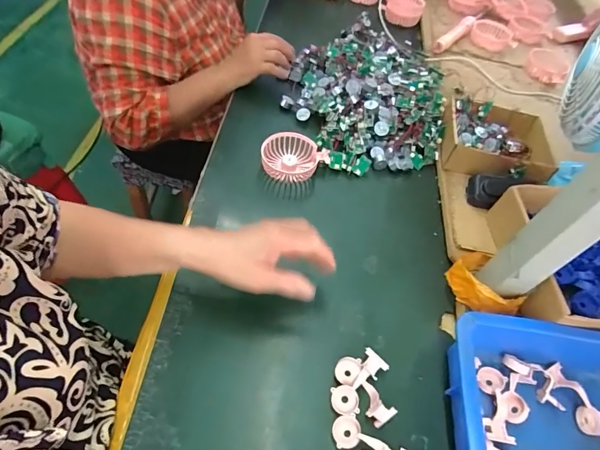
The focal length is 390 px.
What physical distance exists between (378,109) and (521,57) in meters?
0.444

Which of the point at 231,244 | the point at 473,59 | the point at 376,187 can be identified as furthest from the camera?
the point at 473,59

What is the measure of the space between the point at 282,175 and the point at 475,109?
352 millimetres

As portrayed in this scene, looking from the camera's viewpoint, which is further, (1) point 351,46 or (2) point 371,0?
(2) point 371,0

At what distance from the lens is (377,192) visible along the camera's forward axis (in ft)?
2.041

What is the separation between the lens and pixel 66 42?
1.880m

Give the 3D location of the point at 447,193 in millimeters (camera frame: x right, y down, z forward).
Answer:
(232, -49, 608)

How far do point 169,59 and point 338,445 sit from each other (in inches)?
26.80

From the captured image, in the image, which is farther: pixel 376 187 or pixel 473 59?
pixel 473 59

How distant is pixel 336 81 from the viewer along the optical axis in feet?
2.291

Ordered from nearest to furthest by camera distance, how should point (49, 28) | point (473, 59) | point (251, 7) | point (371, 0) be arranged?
1. point (473, 59)
2. point (371, 0)
3. point (251, 7)
4. point (49, 28)

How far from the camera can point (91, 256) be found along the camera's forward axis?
420 mm

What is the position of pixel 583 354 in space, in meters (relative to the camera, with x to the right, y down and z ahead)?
(0.327, 0.149, 0.444)

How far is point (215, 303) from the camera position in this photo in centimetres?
49.0

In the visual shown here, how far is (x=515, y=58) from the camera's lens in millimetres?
840

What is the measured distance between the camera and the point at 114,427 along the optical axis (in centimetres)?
38.8

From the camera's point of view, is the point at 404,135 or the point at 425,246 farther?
the point at 404,135

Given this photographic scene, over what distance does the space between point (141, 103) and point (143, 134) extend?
5.4 cm

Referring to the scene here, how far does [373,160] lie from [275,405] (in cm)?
39.4

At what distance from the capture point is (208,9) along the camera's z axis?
0.827 meters

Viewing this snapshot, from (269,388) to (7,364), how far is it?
247 mm

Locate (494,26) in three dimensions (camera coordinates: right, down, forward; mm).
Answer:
(446, -455, 876)

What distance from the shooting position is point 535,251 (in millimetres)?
403
